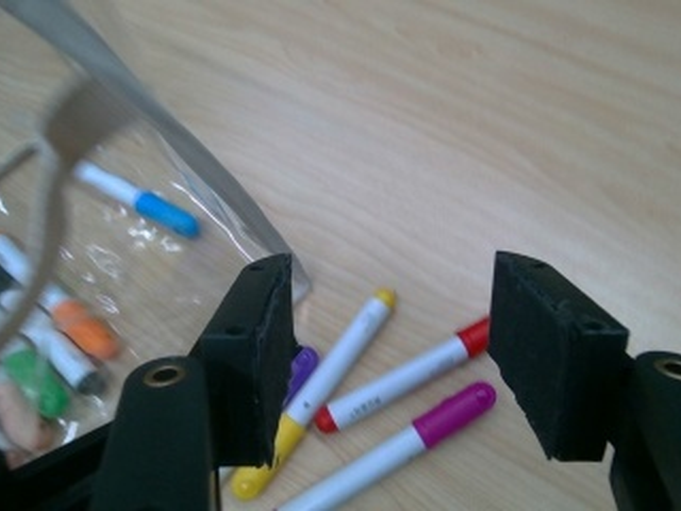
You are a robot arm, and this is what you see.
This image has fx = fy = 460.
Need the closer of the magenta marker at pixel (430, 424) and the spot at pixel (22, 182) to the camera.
magenta marker at pixel (430, 424)
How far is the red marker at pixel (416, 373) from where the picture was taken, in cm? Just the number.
25.1
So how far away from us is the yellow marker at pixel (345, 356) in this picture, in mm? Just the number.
259
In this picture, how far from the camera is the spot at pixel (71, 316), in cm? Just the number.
28.3
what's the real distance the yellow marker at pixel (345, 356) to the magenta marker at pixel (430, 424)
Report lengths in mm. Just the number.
58
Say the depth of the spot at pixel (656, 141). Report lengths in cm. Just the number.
30.8
